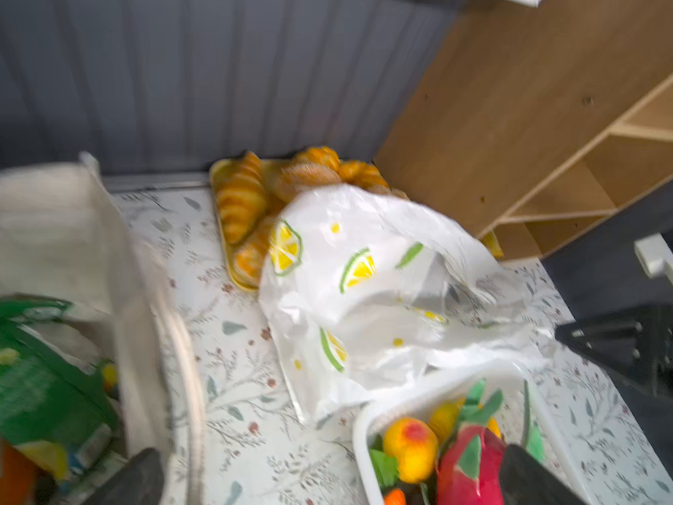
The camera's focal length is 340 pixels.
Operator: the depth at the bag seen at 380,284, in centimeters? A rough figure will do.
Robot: 49 cm.
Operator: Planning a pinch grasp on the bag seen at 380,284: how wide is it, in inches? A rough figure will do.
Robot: 8 in.
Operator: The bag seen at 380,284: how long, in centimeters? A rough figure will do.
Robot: 32 cm.
